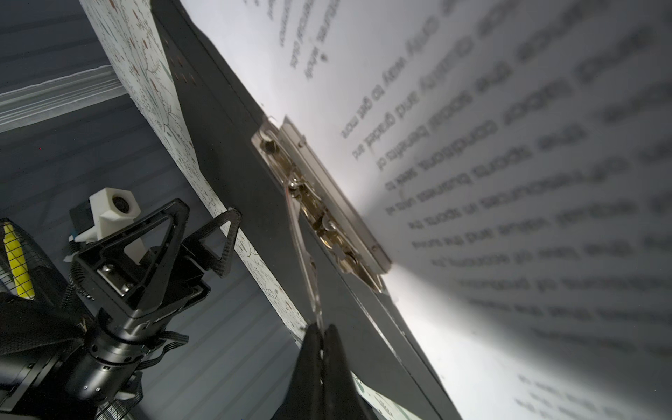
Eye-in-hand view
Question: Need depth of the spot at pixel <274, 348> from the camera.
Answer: 66.9 cm

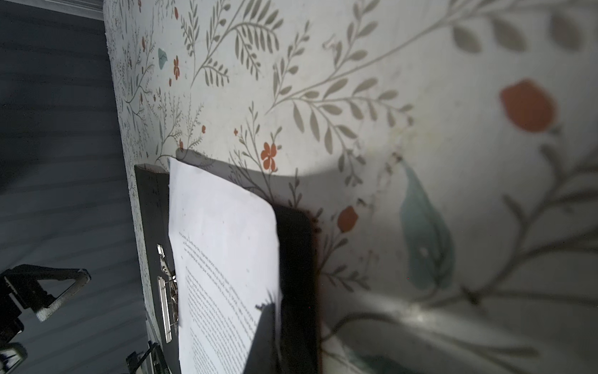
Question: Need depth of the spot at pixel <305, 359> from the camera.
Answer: 6.8 cm

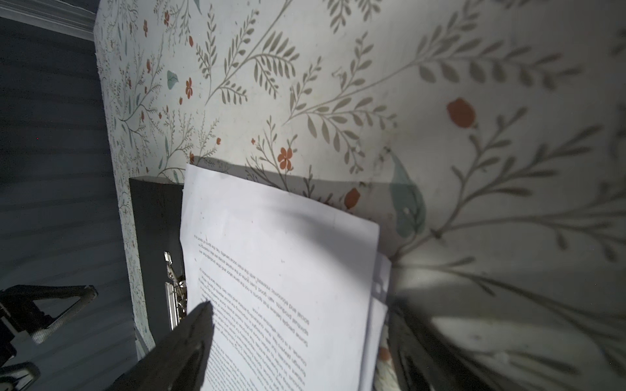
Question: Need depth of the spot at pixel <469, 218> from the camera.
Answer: 7.3 cm

